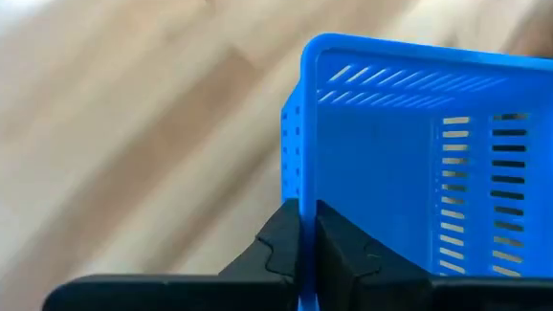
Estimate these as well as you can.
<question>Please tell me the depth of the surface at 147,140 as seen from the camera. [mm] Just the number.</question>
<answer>231</answer>
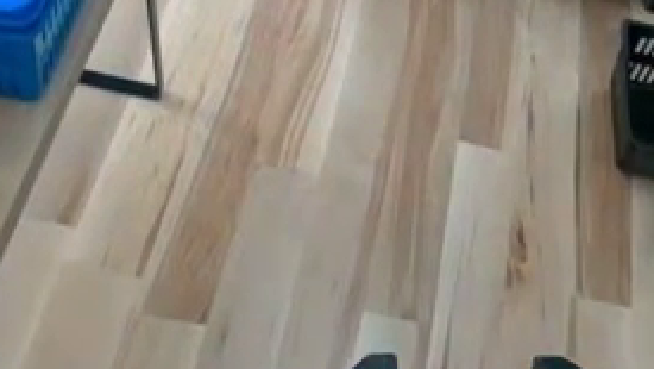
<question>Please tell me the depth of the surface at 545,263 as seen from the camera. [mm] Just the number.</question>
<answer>514</answer>
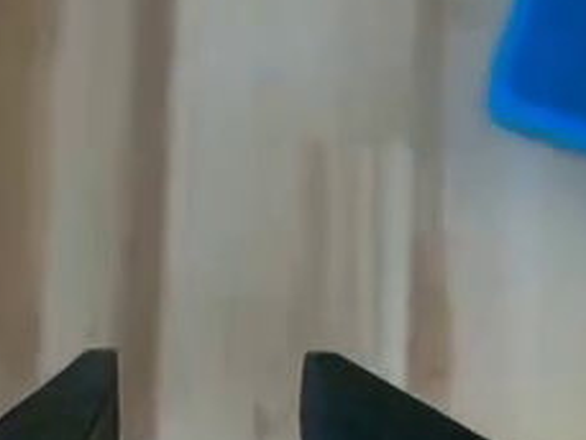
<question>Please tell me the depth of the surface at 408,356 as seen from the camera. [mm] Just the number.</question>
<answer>313</answer>
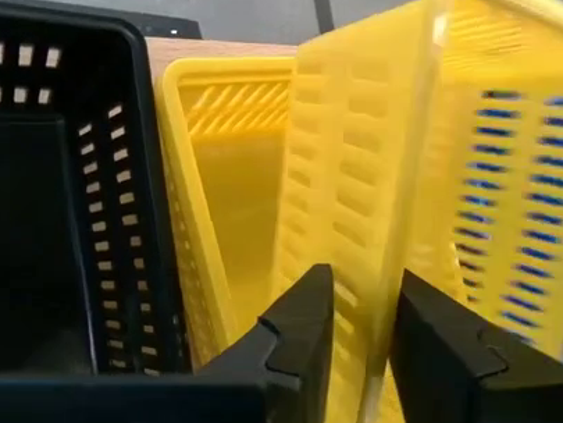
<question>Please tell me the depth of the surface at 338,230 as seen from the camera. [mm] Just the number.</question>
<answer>104</answer>
